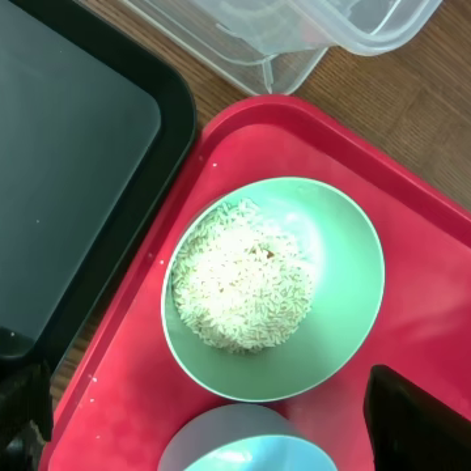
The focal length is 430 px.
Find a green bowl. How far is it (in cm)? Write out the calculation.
Location: (270, 374)
Edge pixels: (162, 289), (382, 289)
Size in pixels = 382 - 162 = 220 px
Real size ≈ 11.6 cm
Depth = focal length · real size / size in pixels = 430 · 11.6 / 220 = 22.7 cm
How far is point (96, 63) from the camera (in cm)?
20.6
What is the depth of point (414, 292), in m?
0.290
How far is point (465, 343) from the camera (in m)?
0.315
